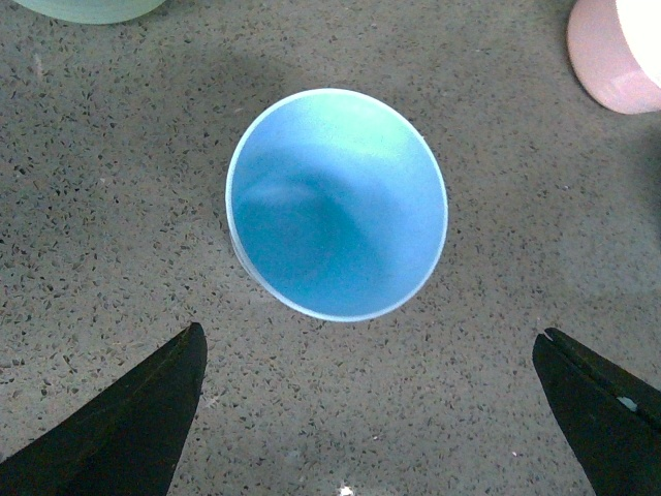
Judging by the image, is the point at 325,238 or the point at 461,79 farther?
the point at 461,79

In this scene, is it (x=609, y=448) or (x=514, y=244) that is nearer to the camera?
(x=609, y=448)

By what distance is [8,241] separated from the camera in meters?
0.168

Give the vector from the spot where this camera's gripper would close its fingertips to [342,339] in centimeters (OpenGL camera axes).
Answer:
(-0.3, -2.3, -11.2)

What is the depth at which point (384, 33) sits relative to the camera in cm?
24.6

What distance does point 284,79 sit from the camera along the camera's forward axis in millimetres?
219

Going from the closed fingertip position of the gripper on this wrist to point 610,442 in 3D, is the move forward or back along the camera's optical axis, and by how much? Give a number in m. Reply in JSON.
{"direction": "back", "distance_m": 0.024}

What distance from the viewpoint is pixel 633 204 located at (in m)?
0.302

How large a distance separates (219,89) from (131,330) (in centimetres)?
12.3

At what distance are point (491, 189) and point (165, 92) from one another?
0.640ft

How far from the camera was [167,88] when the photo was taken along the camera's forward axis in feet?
0.647

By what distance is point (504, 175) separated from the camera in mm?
265

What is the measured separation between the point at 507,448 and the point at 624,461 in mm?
188

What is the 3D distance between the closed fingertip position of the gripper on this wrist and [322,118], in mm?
85

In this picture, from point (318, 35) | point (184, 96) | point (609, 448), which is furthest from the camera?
point (318, 35)

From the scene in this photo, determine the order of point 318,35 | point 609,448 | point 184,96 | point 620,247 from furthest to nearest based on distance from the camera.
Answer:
point 620,247 > point 318,35 > point 184,96 > point 609,448

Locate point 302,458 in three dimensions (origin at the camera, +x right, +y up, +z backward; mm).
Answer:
(-14, -100, -200)

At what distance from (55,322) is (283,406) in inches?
4.20

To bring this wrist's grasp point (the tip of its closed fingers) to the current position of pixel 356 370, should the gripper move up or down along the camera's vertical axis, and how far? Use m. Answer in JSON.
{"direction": "down", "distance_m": 0.039}

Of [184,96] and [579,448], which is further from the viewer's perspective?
[184,96]

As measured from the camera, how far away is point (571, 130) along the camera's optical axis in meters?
0.291

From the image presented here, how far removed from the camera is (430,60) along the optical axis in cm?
25.5

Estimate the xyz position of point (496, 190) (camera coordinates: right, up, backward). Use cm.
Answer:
(10.6, 4.0, -26.1)

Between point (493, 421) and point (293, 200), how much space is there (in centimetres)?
17.0

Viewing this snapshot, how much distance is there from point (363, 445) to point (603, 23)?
30.8cm

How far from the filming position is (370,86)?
23.8cm

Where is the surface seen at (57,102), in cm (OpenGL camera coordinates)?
(-12.1, 6.7, -18.0)
